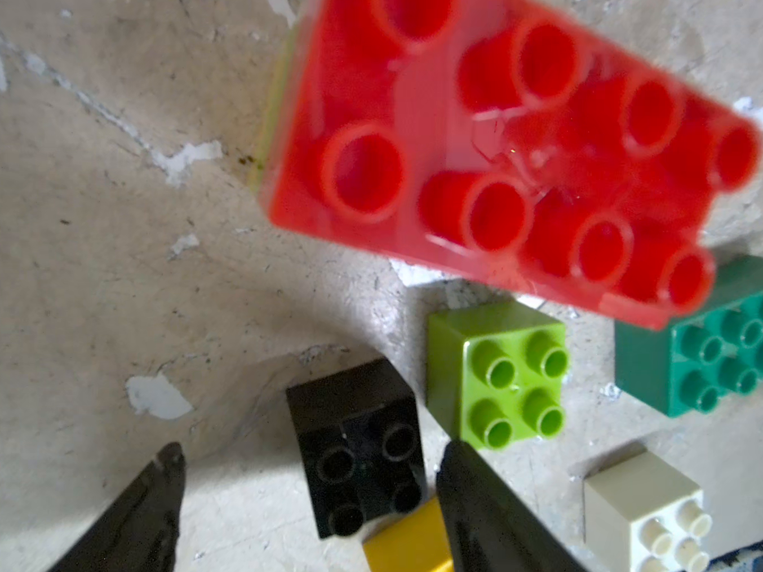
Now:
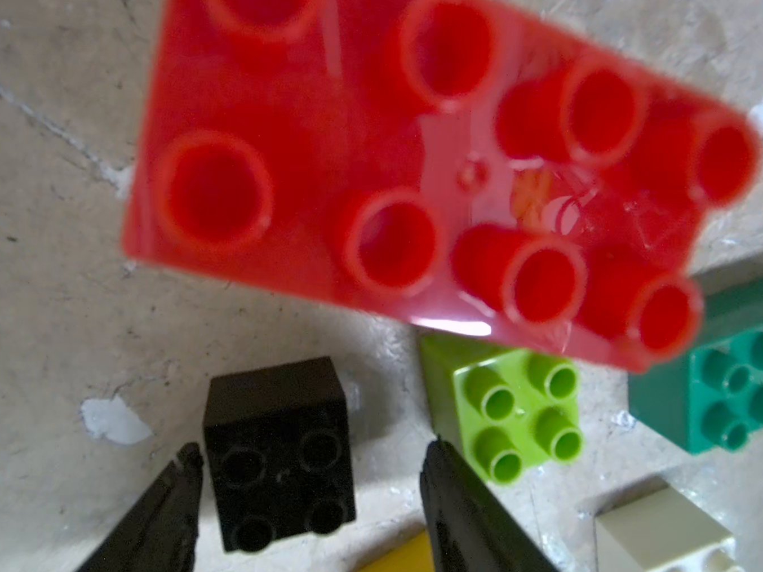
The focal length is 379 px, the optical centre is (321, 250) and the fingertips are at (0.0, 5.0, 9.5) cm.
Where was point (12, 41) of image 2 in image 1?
[72, 31]
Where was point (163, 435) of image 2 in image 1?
[202, 410]
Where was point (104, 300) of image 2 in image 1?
[151, 281]
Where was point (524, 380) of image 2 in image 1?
[522, 360]
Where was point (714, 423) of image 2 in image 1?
[691, 389]
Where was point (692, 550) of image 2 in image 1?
[668, 502]
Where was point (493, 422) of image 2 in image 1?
[493, 392]
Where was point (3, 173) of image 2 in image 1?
[58, 158]
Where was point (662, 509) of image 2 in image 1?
[642, 469]
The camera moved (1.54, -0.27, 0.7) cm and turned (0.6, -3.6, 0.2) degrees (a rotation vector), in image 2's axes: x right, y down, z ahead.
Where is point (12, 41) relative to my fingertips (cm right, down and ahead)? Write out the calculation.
Match in image 1: (72, 31)
Lens distortion: small
With the camera's turn undone = (72, 31) rotated by (-0.6, 3.6, -0.2) degrees = (105, 45)
Disparity in x = 105 − 12 = 93 px
Pixels from centre = 105 − 321 = -216 px
Depth = (focal length × move right − pixels from centre × move ahead) / disparity = (379 × 1.54 − (-216) × 0.7) / 93 = (583.66 − (-151.2)) / 93 = 734.86 / 93 = 7.9 cm
Right of the camera ≈ -6.5 cm
Down from the camera ≈ -4.1 cm
Offset = (right, down, depth) − fingertips = (-6.5, -4.1, 7.9) − (0.0, 5.0, 9.5) = (-6.5, -9.1, -1.6) cm
Between the fingers? no
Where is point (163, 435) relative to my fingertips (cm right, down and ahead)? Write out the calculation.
Match in image 1: (202, 410)
Lens distortion: small
With the camera's turn undone = (202, 410) rotated by (-0.6, 3.6, -0.2) degrees = (228, 412)
Disparity in x = 228 − 163 = 65 px
Pixels from centre = 228 − 321 = -93 px
Depth = (focal length × move right − pixels from centre × move ahead) / disparity = (379 × 1.54 − (-93) × 0.7) / 65 = (583.66 − (-65.1)) / 65 = 648.76 / 65 = 10.0 cm
Right of the camera ≈ -4.2 cm
Down from the camera ≈ 4.6 cm
Offset = (right, down, depth) − fingertips = (-4.2, 4.6, 10.0) − (0.0, 5.0, 9.5) = (-4.2, -0.4, 0.5) cm
Between the fingers? maybe
